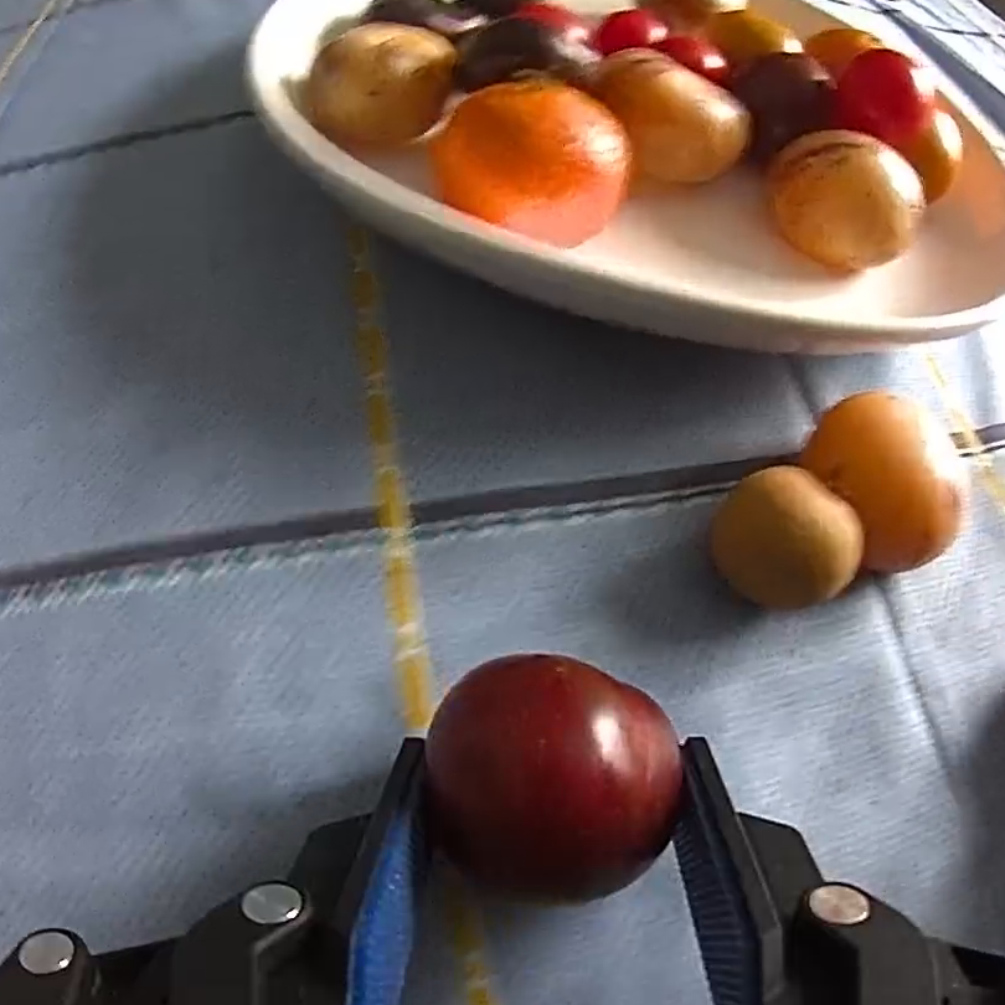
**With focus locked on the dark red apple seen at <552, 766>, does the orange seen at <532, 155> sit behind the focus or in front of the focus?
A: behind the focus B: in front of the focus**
A

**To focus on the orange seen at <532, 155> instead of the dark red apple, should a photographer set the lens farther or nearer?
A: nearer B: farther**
B

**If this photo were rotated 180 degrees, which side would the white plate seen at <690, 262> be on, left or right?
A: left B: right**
A

